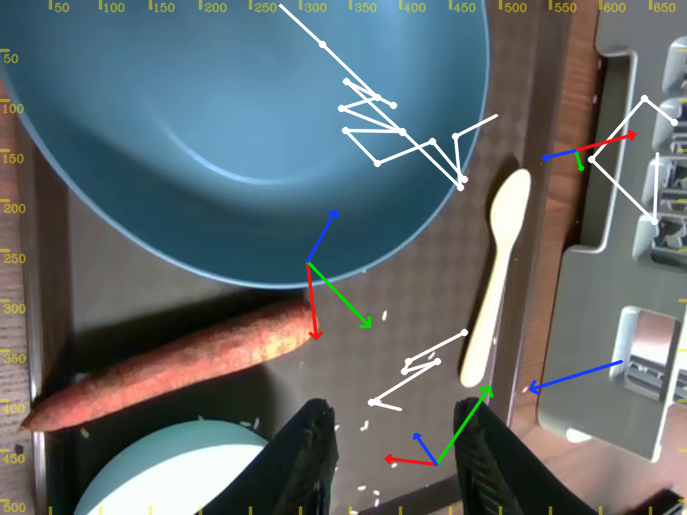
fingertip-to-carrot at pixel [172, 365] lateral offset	left: 10 centimeters
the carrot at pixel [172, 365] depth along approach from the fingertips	9 centimeters
